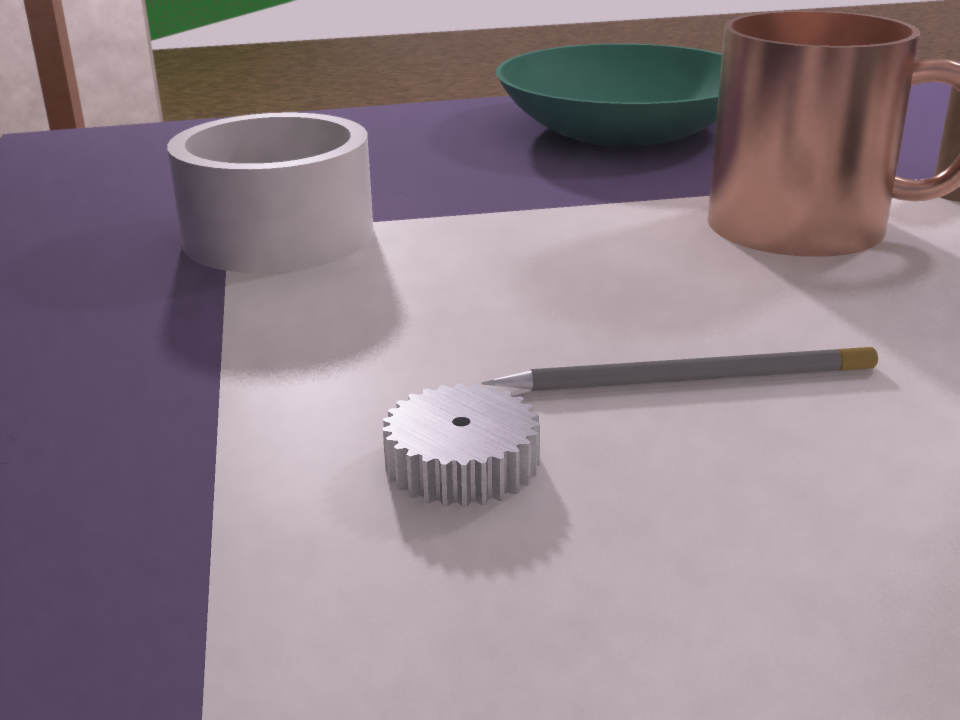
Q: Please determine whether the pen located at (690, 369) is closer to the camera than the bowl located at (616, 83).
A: yes
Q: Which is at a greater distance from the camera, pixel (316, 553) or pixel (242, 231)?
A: Comparing pixel (242, 231) and pixel (316, 553), the more distant object is pixel (242, 231).
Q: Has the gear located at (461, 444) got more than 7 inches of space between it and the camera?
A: yes
